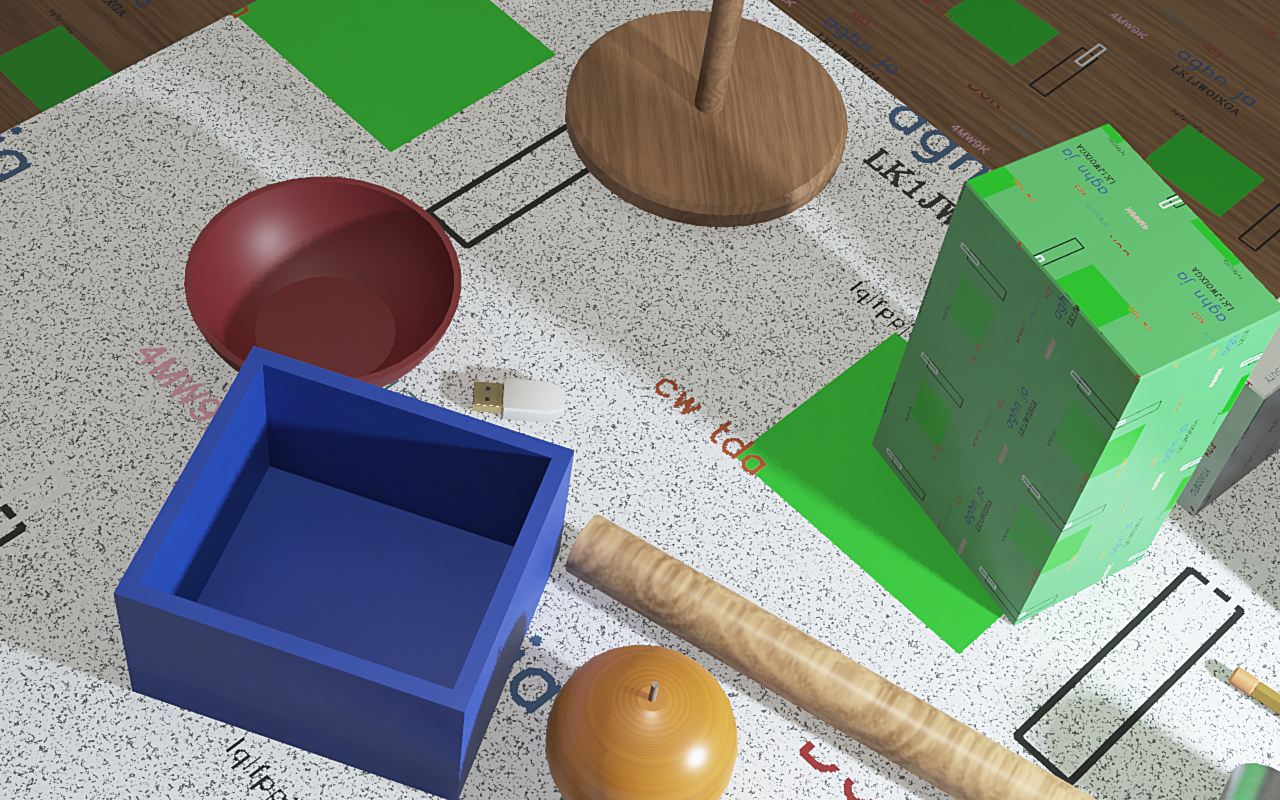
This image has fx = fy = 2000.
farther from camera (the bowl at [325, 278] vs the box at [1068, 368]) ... the bowl
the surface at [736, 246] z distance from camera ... 874 mm
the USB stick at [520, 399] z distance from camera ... 802 mm
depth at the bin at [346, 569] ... 752 mm
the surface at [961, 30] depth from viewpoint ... 2213 mm
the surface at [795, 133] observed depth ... 900 mm
